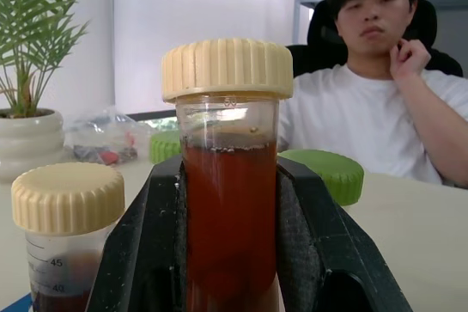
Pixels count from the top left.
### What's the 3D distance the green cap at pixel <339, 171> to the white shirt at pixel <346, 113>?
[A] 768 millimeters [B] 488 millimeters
A

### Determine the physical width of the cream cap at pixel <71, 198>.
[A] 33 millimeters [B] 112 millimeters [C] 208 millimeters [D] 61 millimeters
A

